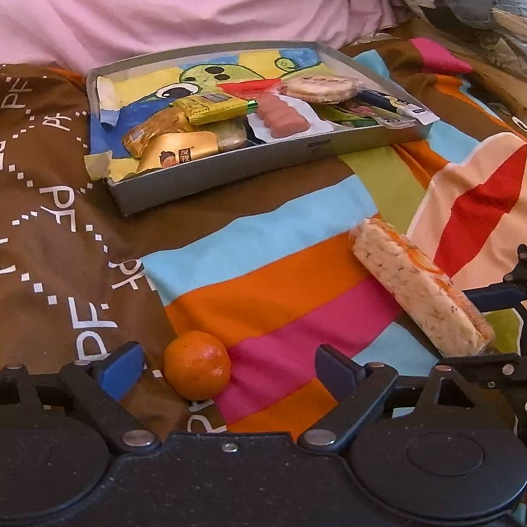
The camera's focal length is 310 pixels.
Give the pixel coordinates of a grey tray. (Use "can't see it" if it's out of view.)
Answer:
226,175
